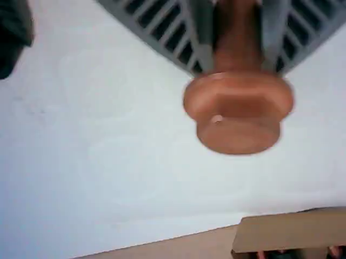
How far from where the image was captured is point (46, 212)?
29.4cm

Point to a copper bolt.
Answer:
(237, 108)

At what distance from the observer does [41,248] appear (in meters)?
0.277

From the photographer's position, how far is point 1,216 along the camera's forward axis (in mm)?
285

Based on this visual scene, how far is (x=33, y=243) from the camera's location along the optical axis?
0.911 ft
